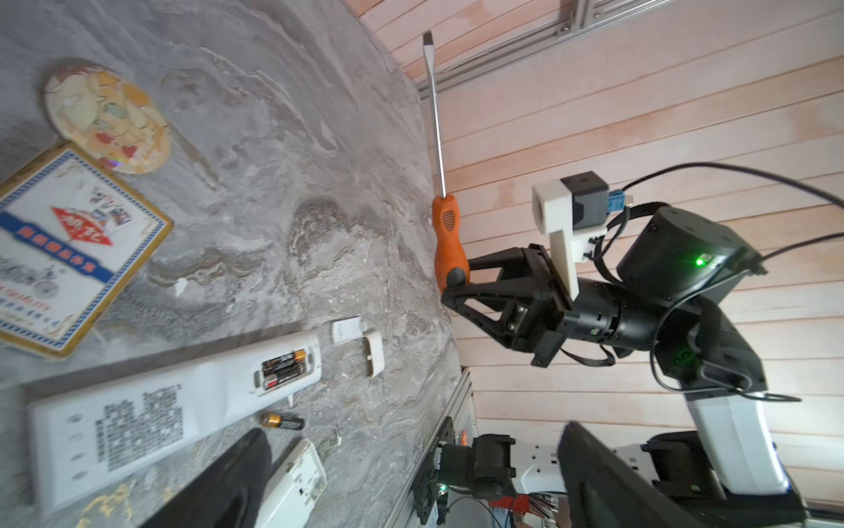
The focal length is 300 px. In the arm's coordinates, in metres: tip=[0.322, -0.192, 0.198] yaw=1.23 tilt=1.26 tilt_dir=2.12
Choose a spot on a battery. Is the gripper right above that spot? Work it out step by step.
Battery: at (271, 420)
Where the gripper would land: (137, 425)
Error right in the image ~ 0.098 m
Error up in the image ~ -0.004 m
Image right, in the arm's axes = (cos(yaw), sin(yaw)) = (cos(1.23), sin(1.23)) = (0.334, 0.942)
Image up, in the arm's axes = (-sin(yaw), cos(yaw)) = (-0.942, 0.334)
Move = error right * image right + error up * image up = 0.098 * (0.334, 0.942) + (-0.004) * (-0.942, 0.334) = (0.037, 0.091) m
Goal = tip + move = (0.322, -0.192) + (0.037, 0.091) = (0.359, -0.101) m
Distance to move = sqrt(0.037**2 + 0.091**2) = 0.098 m
Lined up (within 0.02 m)? 0.098 >= 0.02, so no
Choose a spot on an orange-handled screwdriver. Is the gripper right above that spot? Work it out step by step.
Orange-handled screwdriver: at (449, 259)
Where the gripper would land: (137, 425)
Error right in the image ~ 0.128 m
Error up in the image ~ 0.115 m
Image right, in the arm's axes = (cos(yaw), sin(yaw)) = (cos(1.23), sin(1.23)) = (0.334, 0.942)
Image up, in the arm's axes = (-sin(yaw), cos(yaw)) = (-0.942, 0.334)
Move = error right * image right + error up * image up = 0.128 * (0.334, 0.942) + 0.115 * (-0.942, 0.334) = (-0.066, 0.159) m
Goal = tip + move = (0.322, -0.192) + (-0.066, 0.159) = (0.256, -0.033) m
Distance to move = sqrt((-0.066)**2 + 0.159**2) = 0.172 m
Lined up (within 0.02 m)? 0.172 >= 0.02, so no
